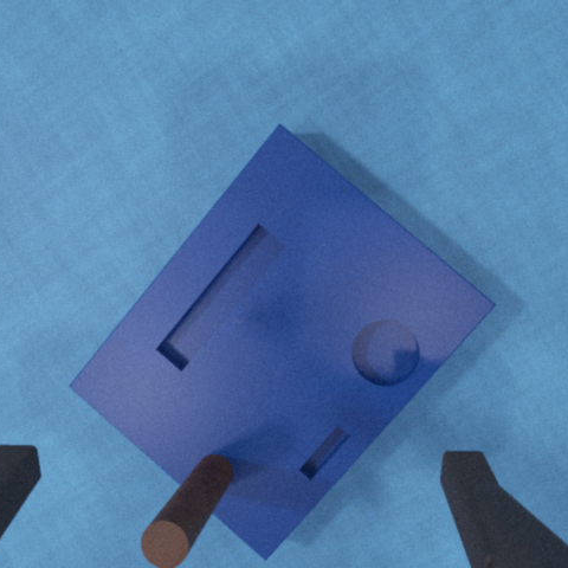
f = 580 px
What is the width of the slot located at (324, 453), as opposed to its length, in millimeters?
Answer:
5
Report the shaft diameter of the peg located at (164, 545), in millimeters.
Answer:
12
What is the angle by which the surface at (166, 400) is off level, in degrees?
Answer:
0
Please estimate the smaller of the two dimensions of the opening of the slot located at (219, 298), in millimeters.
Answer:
11
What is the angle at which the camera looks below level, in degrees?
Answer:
81
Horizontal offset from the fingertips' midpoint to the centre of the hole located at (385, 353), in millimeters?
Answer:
32
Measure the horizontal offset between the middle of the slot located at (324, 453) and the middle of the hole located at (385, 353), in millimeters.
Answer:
38
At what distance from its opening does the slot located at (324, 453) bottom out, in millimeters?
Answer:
6
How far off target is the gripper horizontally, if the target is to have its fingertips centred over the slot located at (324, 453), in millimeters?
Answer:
25
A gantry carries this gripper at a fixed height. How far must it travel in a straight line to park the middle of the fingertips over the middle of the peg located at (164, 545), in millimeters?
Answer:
39
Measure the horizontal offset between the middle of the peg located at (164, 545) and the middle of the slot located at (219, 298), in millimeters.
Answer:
57
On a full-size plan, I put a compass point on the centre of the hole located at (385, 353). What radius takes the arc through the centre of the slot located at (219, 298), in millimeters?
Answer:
56
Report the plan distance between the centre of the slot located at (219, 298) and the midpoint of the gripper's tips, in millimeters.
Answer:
35
